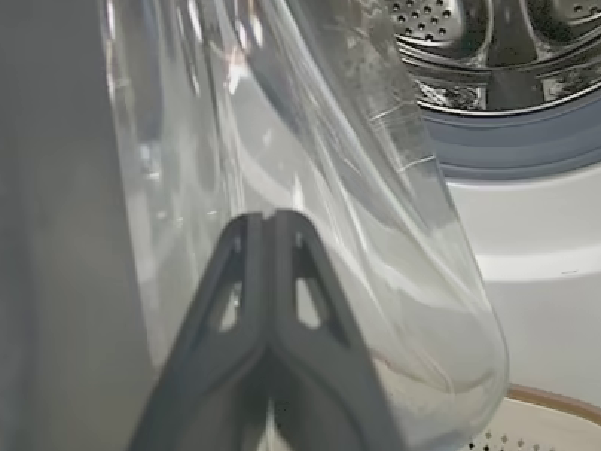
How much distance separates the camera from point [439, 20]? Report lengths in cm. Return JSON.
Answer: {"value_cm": 47.6}
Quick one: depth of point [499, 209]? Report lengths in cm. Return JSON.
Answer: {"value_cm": 52.8}
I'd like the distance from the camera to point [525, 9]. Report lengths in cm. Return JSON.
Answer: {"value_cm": 45.9}
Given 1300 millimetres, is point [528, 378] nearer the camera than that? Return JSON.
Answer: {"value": true}
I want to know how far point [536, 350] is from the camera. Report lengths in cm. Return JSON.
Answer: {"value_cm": 58.2}
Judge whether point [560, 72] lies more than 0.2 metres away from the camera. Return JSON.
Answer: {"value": true}
